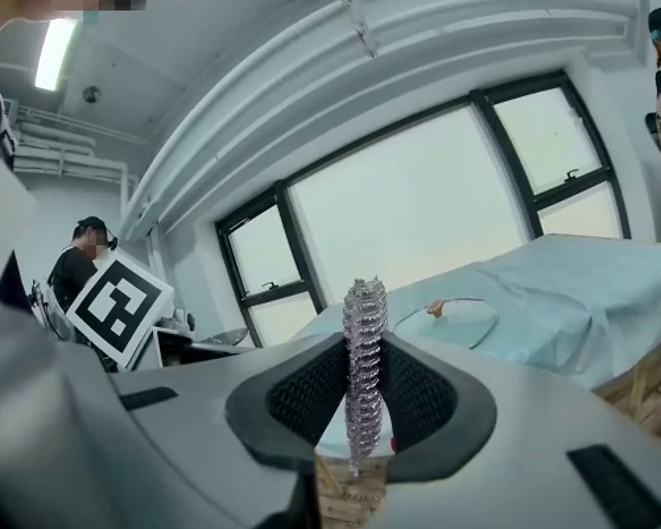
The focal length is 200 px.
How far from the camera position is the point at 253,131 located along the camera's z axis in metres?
1.18

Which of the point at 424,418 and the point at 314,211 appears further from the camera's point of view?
the point at 314,211

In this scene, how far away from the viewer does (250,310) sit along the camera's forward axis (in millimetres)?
2125

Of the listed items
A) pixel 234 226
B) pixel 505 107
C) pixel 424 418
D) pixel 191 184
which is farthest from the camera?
pixel 234 226

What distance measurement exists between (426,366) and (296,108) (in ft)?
4.83

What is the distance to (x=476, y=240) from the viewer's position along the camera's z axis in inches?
43.86

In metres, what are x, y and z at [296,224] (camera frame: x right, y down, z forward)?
(-0.290, -0.325, 1.643)

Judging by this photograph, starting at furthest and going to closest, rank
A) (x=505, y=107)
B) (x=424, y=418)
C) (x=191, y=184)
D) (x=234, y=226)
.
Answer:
1. (x=234, y=226)
2. (x=191, y=184)
3. (x=505, y=107)
4. (x=424, y=418)

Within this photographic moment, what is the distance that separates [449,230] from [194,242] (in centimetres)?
229.0

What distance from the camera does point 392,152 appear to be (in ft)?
4.09

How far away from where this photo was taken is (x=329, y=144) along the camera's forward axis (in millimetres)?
1256

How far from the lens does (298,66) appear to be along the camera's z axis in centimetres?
73.5

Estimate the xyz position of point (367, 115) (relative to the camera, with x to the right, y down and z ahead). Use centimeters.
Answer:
(20.5, -92.1, 101.1)

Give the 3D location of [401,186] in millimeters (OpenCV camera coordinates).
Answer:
(497, -548, 1272)

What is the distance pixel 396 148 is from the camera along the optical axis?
48.41 inches

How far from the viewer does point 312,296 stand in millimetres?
1639

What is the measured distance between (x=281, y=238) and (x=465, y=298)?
1543 millimetres

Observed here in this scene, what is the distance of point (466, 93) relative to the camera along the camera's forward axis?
2.797ft

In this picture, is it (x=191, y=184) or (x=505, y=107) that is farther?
(x=191, y=184)

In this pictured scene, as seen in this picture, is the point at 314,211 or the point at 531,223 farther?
the point at 314,211

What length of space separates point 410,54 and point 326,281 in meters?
1.74

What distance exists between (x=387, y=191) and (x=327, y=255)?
0.69 m

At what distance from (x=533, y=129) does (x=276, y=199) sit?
2.08m
